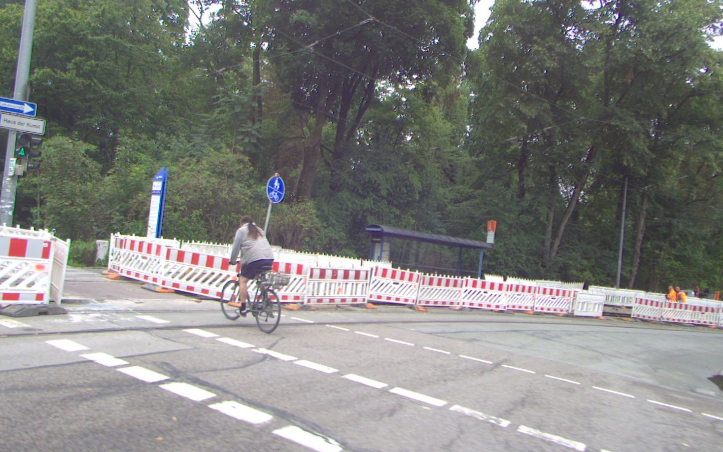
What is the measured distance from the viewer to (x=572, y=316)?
1937cm

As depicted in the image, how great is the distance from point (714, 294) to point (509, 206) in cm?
1384

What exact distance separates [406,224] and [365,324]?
15668 millimetres

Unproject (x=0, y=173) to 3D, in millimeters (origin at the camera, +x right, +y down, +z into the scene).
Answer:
(-18511, -2565, 25266)

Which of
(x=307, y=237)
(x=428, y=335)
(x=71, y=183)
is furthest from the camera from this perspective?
(x=307, y=237)

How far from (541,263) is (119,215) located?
22718 millimetres

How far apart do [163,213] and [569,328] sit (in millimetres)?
13002

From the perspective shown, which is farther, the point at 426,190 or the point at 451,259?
the point at 451,259

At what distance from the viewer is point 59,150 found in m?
16.0

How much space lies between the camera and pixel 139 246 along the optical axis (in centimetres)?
1205

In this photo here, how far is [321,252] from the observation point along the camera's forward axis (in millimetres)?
21002

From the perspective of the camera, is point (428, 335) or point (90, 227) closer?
point (428, 335)

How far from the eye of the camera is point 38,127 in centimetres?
1172

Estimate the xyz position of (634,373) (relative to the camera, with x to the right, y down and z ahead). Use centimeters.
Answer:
(522, 272, 914)

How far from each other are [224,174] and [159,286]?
1096cm

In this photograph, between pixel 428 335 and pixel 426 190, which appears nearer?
pixel 428 335

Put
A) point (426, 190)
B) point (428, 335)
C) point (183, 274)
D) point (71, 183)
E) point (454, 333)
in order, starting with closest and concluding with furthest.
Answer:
point (428, 335) → point (454, 333) → point (183, 274) → point (71, 183) → point (426, 190)

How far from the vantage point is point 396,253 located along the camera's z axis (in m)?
26.0

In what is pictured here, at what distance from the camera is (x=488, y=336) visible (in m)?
11.0

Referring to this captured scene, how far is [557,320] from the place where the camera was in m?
17.5

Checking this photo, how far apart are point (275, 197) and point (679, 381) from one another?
8911mm

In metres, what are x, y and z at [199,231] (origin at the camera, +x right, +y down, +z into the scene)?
(-5.70, 0.21, 17.21)

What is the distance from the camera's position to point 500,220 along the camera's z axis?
2846 centimetres
